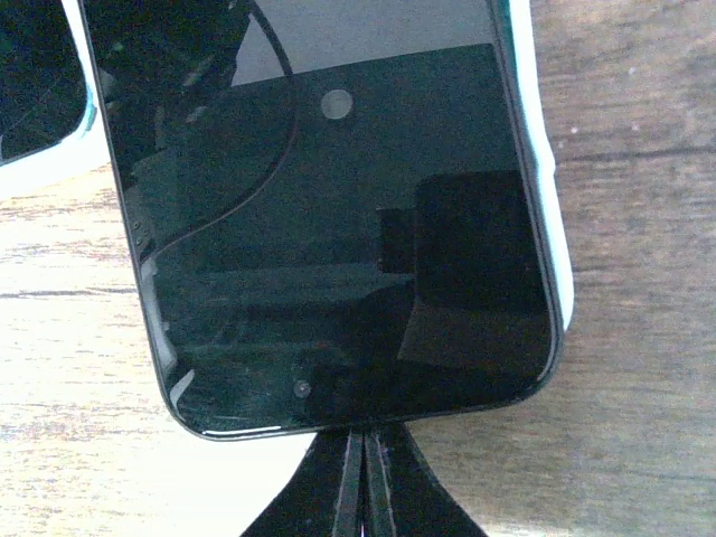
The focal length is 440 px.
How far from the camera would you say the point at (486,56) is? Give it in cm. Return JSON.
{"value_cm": 7.1}

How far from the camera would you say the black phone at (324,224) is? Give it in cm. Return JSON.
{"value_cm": 7.6}

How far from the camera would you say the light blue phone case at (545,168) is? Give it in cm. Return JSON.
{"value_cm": 7.7}

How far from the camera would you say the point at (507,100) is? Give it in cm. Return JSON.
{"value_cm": 7.1}

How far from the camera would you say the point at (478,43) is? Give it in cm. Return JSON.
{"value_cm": 7.1}

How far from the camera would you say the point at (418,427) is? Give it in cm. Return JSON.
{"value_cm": 9.6}

